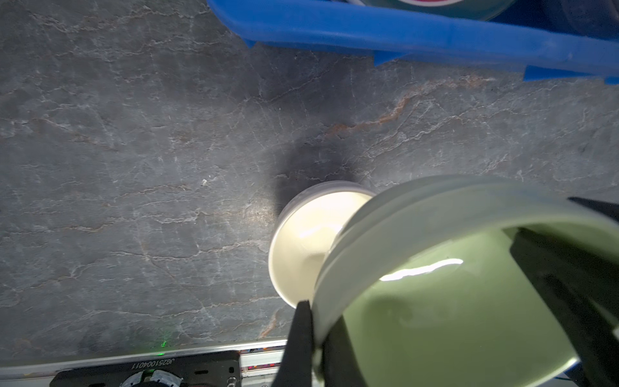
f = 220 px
**Is it the spot at pixel column 179, row 249 or the spot at pixel column 73, row 140 that's closer to the camera?**
In this photo, of the spot at pixel column 179, row 249 and the spot at pixel column 73, row 140, the one closer to the camera is the spot at pixel column 73, row 140.

**Looking at this photo, what's the depth of the spot at pixel column 513, row 294, in centimetres?**
From where the picture was taken, the spot at pixel column 513, row 294 is about 11.1 centimetres away.

**Find the depth of the spot at pixel column 303, row 63. (Unit: centimetres)**
Along the camera's viewing axis, the spot at pixel column 303, row 63 is 18.2 centimetres out.

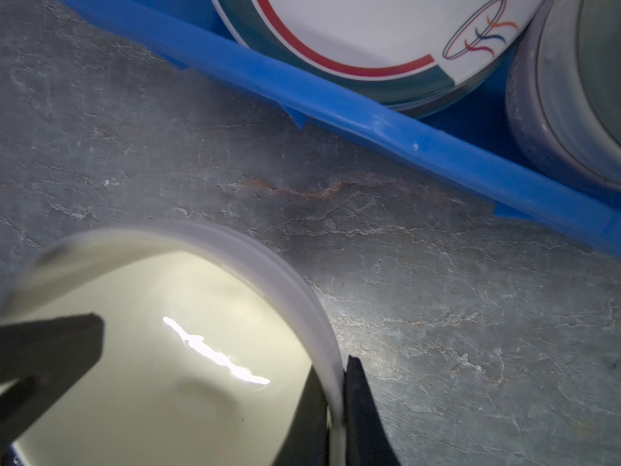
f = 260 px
**Is it the spot at pixel column 355, row 223 or the spot at pixel column 255, row 33 that's closer to the camera?**
In this photo, of the spot at pixel column 355, row 223 and the spot at pixel column 255, row 33, the one closer to the camera is the spot at pixel column 255, row 33.

**Looking at this photo, what's the depth of the spot at pixel column 490, row 243, in centimetres?**
From where the picture was taken, the spot at pixel column 490, row 243 is about 18.7 centimetres away.

**Find the depth of the spot at pixel column 217, row 423. (Unit: centimetres)**
Along the camera's viewing axis, the spot at pixel column 217, row 423 is 12.2 centimetres out.

